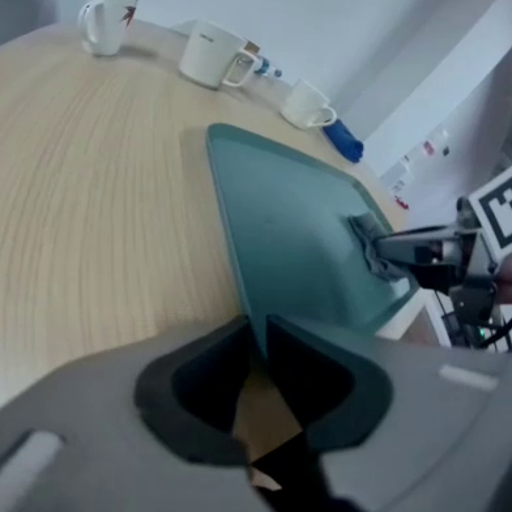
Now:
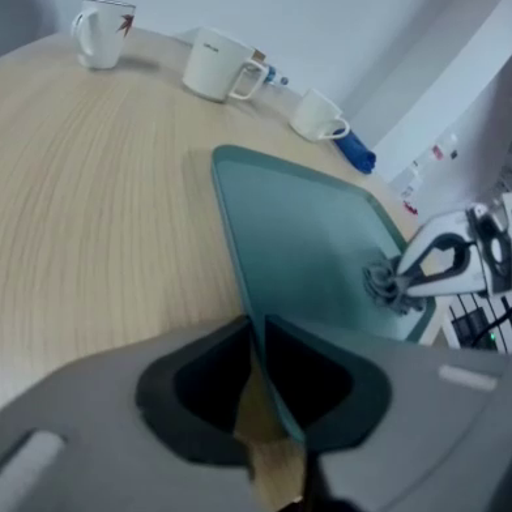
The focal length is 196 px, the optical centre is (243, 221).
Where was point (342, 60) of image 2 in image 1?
[335, 55]
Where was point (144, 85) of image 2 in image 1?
[143, 72]
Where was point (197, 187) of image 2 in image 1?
[193, 158]
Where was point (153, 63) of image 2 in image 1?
[152, 52]
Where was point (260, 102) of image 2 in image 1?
[252, 91]
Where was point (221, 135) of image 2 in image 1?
[215, 116]
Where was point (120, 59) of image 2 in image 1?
[122, 47]
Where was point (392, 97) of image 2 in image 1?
[383, 92]
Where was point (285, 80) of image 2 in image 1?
[278, 72]
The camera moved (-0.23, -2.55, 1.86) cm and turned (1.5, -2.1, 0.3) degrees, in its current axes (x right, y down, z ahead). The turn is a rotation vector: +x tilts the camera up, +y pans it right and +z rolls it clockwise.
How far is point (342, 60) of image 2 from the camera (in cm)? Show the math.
Match in image 1: (335, 55)
Lens distortion: too large to triangulate
Estimated depth ≈ 71.4 cm
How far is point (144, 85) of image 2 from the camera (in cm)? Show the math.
Match in image 1: (143, 72)
Lens distortion: too large to triangulate
Estimated depth ≈ 22.3 cm
